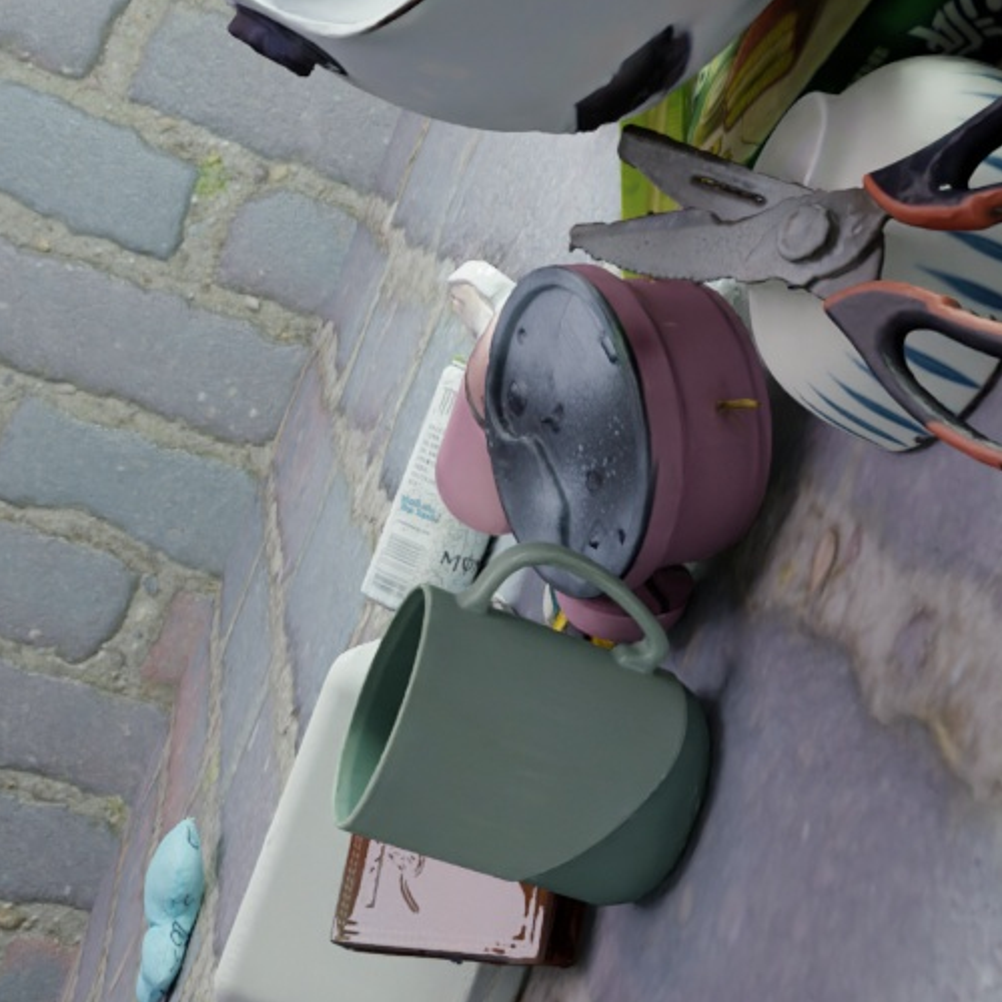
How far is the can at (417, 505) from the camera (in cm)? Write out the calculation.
Edges: (461, 363), (370, 601)
Physical size ~ 14.2 cm
Apparent size = sqrt((461 - 370)**2 + (601 - 363)**2) = 255 px
Focal length ~ 1840 px
Depth = focal length * physical size / apparent size = 1840 * 14.2 / 255 = 102.5 cm
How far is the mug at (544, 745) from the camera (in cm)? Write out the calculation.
Edges: (363, 678), (708, 785)
Physical size ~ 11.9 cm
Apparent size = sqrt((708 - 363)**2 + (785 - 678)**2) = 361 px
Depth = focal length * physical size / apparent size = 1840 * 11.9 / 361 = 60.7 cm
